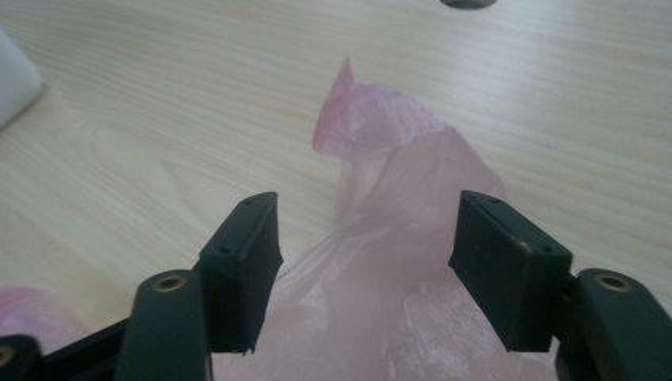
> Tell me the distance between the camera and the pink bag at (x=381, y=159). I need it in cm. Reply in plain English.
The distance from the camera to the pink bag at (x=381, y=159) is 19.8 centimetres.
> How do the point at (x=282, y=100) and the point at (x=404, y=203) compare, which is closer to the camera? Reply in plain English.
Of the point at (x=282, y=100) and the point at (x=404, y=203), nearest the camera position is the point at (x=404, y=203).
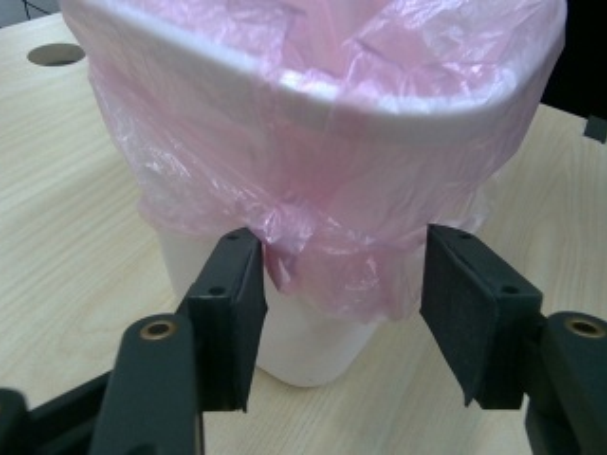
> Tell me the distance between the camera and the point at (x=139, y=258). I need it in cm. Reply in plain English.
The distance from the camera to the point at (x=139, y=258) is 23.8 centimetres.
> How do the point at (x=33, y=249) and the point at (x=268, y=321) compare, which is closer to the camera? Reply in plain English.
Of the point at (x=33, y=249) and the point at (x=268, y=321), nearest the camera position is the point at (x=268, y=321).
